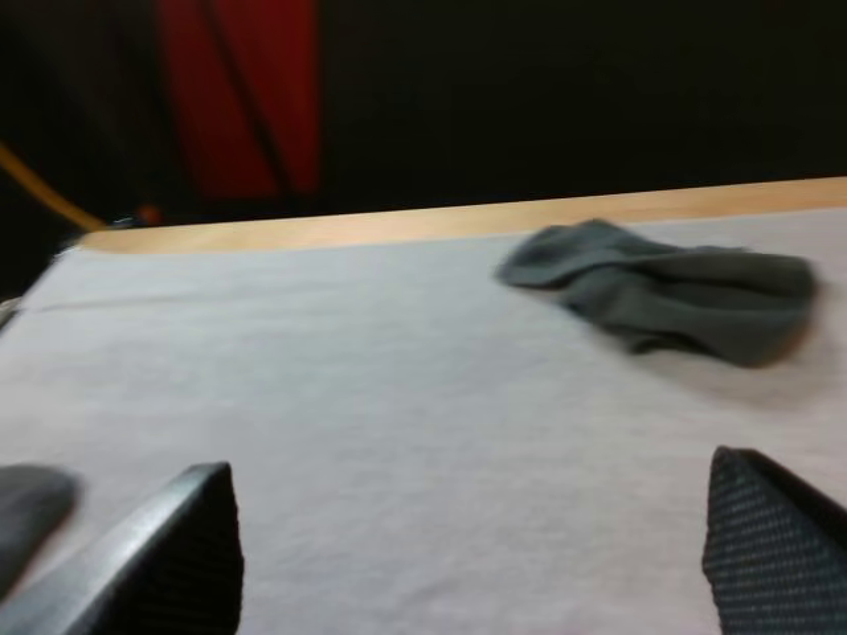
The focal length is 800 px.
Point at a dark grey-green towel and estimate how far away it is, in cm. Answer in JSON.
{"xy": [733, 304], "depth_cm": 59.3}
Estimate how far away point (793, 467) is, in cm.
50.8
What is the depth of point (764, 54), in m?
0.948
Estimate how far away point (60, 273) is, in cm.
96.4
